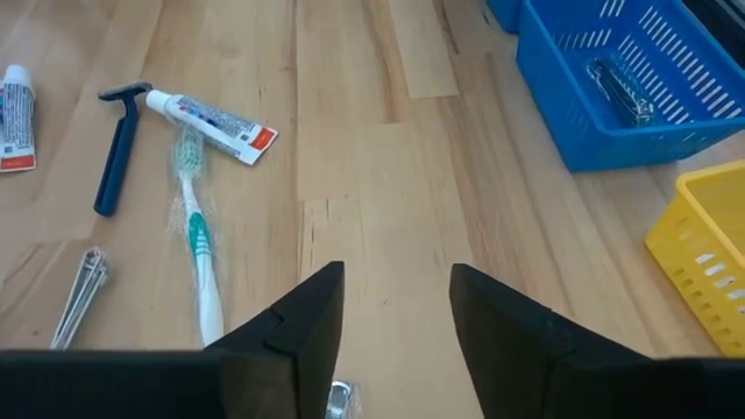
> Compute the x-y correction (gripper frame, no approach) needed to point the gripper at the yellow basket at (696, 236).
16.3 cm right and 2.7 cm down
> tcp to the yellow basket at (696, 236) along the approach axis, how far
8.7 cm
